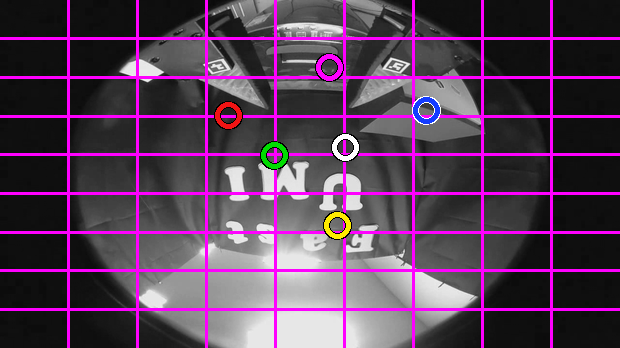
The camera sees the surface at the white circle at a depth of 1070 mm.
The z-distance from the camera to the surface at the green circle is 1070 mm.
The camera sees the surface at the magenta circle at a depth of 441 mm.
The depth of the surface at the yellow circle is 1155 mm.
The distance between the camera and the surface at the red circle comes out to 1054 mm.
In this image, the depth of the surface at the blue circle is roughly 262 mm.
